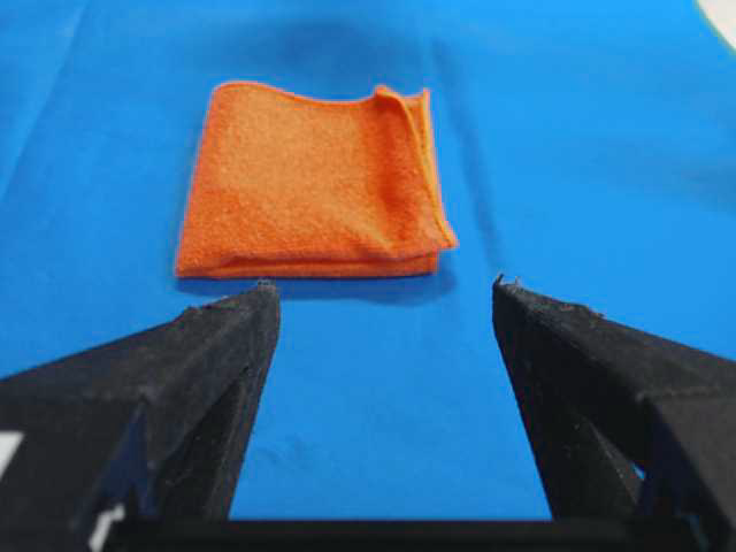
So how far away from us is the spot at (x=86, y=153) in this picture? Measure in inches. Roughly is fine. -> 18 inches
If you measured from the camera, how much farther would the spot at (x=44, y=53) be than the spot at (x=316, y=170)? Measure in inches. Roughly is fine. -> 4 inches
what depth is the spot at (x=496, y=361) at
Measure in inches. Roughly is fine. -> 14 inches
